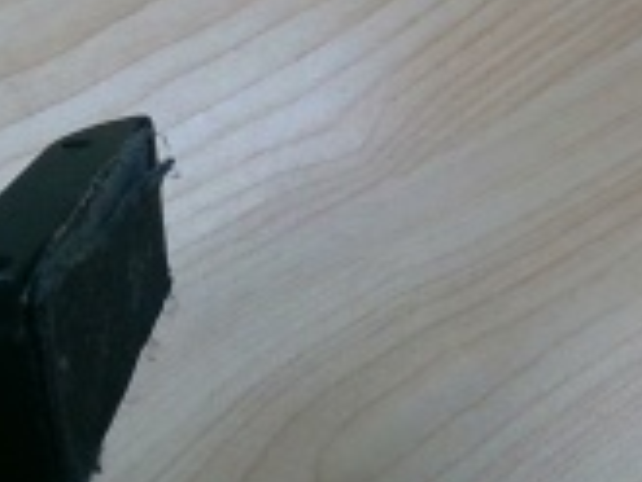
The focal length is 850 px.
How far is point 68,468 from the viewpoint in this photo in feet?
0.258

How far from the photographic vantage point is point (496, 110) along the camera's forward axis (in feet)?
0.635

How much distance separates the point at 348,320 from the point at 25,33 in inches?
3.98

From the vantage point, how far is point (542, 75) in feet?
0.650

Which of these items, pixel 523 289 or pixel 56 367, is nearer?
pixel 56 367

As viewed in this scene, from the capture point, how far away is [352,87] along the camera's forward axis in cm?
19.5

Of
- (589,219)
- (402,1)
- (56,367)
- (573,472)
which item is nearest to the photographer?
(56,367)

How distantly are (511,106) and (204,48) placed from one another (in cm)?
7.3

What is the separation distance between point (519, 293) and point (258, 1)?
0.094 m

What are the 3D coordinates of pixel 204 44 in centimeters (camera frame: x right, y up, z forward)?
(-2.7, 4.6, 19.8)

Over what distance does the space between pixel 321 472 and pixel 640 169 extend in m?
0.098

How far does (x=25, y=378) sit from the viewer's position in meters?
0.075

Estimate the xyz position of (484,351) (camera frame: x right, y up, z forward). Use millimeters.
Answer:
(33, -22, 171)

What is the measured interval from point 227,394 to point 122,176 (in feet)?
0.264

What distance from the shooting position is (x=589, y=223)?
183mm

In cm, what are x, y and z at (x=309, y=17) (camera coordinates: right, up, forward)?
(-0.2, 5.4, 20.3)

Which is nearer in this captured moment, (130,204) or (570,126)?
(130,204)

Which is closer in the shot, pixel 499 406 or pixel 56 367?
pixel 56 367

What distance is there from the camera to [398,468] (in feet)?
0.528

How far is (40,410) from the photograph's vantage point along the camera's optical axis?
0.249 feet

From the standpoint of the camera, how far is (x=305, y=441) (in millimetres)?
162

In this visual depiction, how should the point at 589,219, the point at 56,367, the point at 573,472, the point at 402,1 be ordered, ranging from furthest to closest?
the point at 402,1, the point at 589,219, the point at 573,472, the point at 56,367
